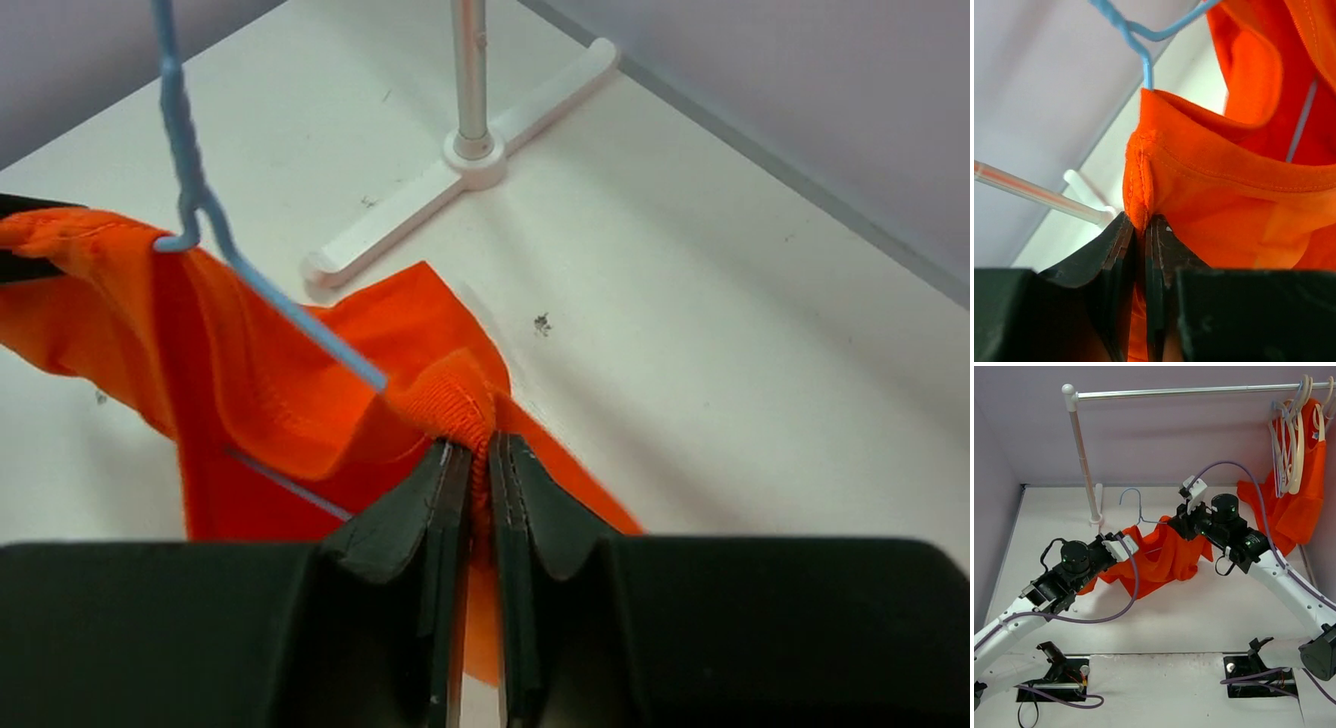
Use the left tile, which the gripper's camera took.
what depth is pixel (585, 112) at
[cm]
57.0 cm from the camera.
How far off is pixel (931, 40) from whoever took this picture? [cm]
40.8 cm.
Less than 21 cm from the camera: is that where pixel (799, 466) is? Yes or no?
no
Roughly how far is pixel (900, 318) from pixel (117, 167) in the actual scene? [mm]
Close to 705 mm.
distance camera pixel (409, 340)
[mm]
Around 445 mm.
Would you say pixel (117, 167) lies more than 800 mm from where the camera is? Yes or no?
no
